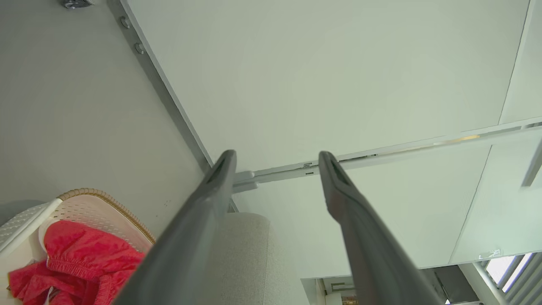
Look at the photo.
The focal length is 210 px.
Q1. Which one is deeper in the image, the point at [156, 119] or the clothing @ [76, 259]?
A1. the point at [156, 119]

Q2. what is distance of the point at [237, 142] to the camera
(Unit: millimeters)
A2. 851 mm

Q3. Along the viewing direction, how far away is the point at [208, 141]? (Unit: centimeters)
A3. 85.9 cm

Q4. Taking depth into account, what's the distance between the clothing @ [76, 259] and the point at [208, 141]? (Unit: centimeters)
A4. 56.2 cm

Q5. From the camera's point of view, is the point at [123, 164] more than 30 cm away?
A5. yes

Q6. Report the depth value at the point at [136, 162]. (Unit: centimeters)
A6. 62.0 cm

